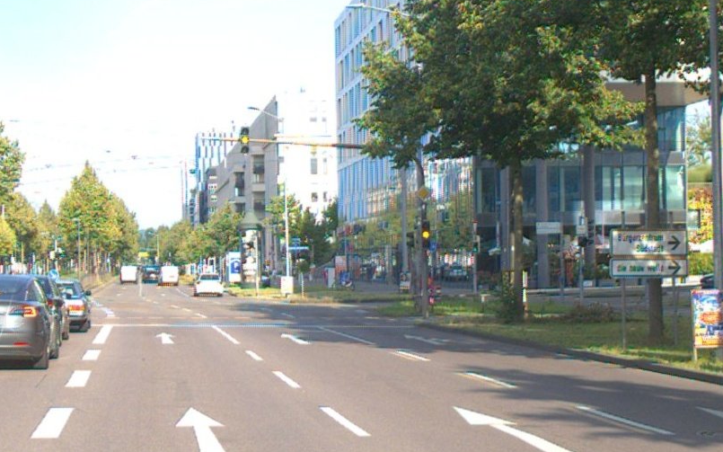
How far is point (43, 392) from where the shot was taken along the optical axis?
19674mm

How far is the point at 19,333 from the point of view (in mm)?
21696

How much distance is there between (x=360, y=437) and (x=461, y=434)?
1.08 metres

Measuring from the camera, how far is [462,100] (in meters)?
36.8

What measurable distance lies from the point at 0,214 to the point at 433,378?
27.7 m

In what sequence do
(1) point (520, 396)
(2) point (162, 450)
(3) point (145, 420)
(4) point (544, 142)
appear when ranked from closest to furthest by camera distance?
(2) point (162, 450)
(3) point (145, 420)
(1) point (520, 396)
(4) point (544, 142)

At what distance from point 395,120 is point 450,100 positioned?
5.32 ft

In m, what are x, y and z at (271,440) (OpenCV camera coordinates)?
(-0.86, 1.96, 13.76)

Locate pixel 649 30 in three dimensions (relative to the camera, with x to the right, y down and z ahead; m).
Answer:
(5.17, -3.35, 26.61)

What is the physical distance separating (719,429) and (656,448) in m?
2.22

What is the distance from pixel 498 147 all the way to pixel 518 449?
26495 millimetres

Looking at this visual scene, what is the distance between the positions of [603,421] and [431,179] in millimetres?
30366

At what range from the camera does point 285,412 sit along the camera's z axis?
55.3 ft

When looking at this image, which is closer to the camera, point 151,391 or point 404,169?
point 151,391

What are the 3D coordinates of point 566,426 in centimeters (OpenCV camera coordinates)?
(216, 202, 1544)

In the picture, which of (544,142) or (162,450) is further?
(544,142)

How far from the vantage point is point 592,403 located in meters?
18.6

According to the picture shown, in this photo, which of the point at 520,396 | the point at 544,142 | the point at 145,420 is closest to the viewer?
the point at 145,420

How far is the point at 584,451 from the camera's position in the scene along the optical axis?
42.9ft

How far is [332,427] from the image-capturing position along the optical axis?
1524cm

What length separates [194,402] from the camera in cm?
1839

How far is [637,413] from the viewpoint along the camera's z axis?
56.1 feet

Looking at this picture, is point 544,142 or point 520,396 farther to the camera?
point 544,142
